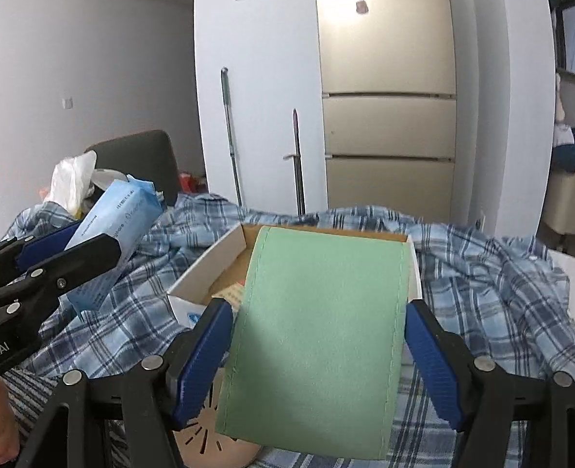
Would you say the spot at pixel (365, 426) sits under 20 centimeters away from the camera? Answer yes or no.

yes

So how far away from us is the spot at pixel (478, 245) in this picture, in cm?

33.9 centimeters or so.

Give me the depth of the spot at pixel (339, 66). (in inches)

The depth is 38.8 inches.

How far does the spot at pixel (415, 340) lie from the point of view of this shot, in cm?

Approximately 9.8 centimeters.

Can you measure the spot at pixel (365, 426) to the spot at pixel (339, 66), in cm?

Straight line: 114.9 centimeters.

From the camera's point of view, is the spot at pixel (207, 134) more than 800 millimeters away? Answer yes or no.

yes

